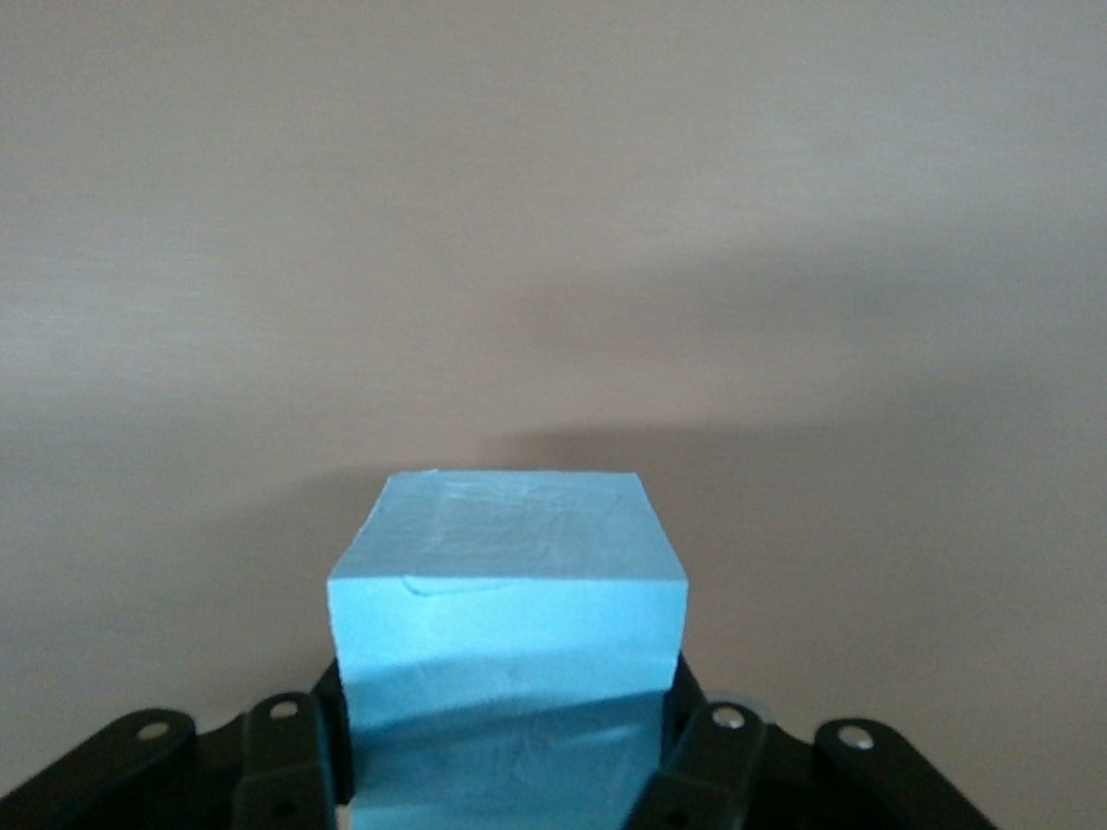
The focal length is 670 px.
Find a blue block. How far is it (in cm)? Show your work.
Pixel: (509, 604)
Opposite edges: (338, 650), (677, 650)
Size in pixels = 677 - 338 = 339 px
True size ~ 5.8 cm
Depth = focal length * true size / size in pixels = 670 * 5.8 / 339 = 11.5 cm
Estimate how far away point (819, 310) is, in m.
0.231
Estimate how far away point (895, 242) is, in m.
0.229
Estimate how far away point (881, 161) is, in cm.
22.5
